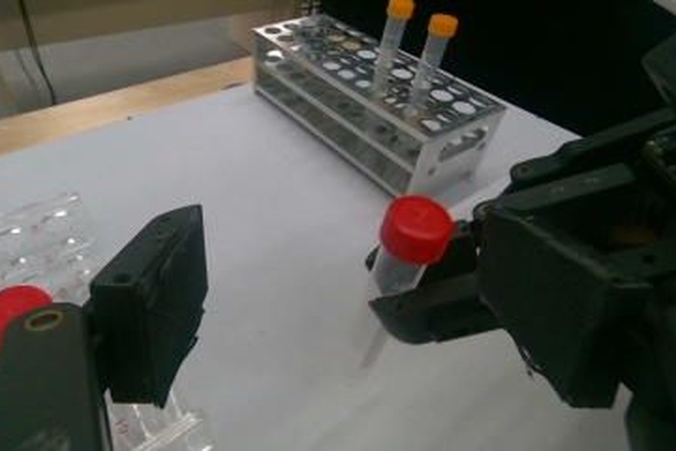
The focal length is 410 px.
how wide is the red cap @ (417, 222), more than 10 mm? True or false?
True

Which one is closer up, the red cap @ (417, 222) or the orange cap @ (442, 25)?
The red cap

